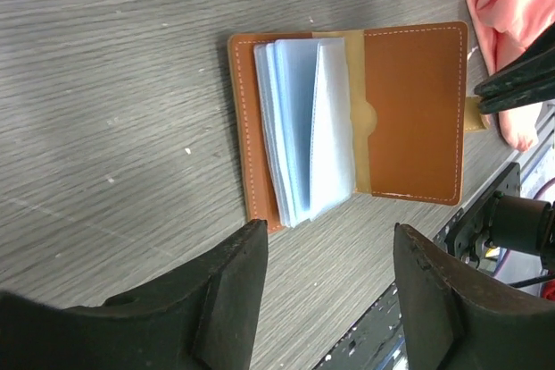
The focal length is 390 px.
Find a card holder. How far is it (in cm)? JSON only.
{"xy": [405, 59], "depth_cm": 20.7}
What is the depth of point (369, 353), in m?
0.32
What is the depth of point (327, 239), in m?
0.26
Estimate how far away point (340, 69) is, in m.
0.22
